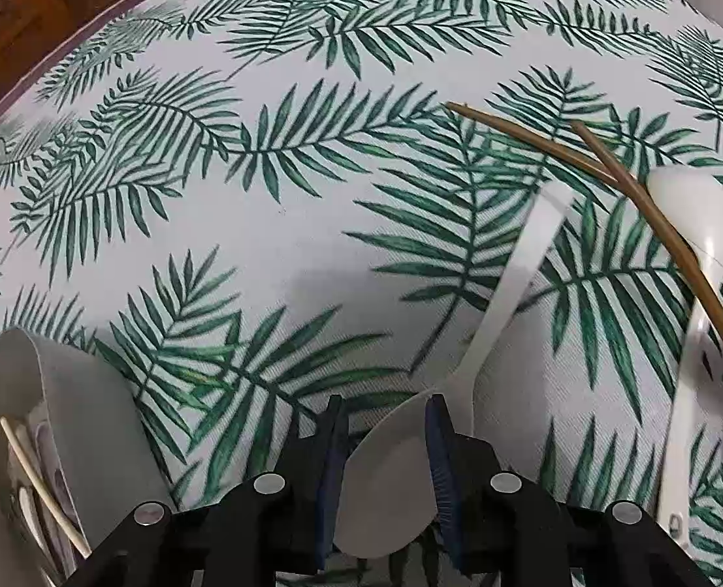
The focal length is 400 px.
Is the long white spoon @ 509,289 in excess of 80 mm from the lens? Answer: Yes
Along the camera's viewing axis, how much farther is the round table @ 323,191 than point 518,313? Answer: 33 mm
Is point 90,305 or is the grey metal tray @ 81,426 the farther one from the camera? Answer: Point 90,305
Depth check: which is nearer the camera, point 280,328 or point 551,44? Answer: Point 280,328
